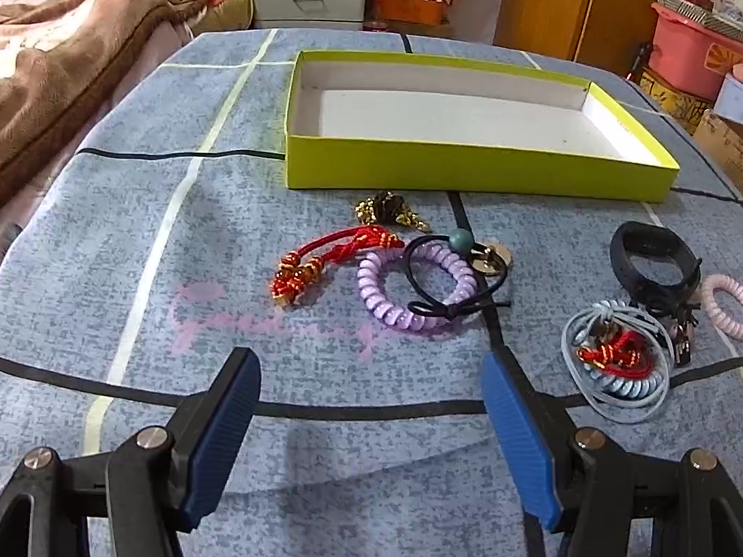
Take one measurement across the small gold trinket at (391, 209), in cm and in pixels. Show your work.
Actual size: about 3.3 cm
Opposite edges: (356, 205), (417, 213)
Size in the image = sqrt((417 - 356)^2 + (213 - 205)^2) = 62 px
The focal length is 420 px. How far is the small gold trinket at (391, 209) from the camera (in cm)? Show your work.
Distance from the camera = focal length * actual size / size in the image = 420 * 3.3 / 62 = 22.4 cm
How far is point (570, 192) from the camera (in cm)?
24.8
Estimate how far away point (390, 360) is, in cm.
16.0
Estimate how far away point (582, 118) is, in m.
0.347
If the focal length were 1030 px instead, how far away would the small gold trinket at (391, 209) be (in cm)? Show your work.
Distance from the camera = focal length * actual size / size in the image = 1030 * 3.3 / 62 = 54.8 cm
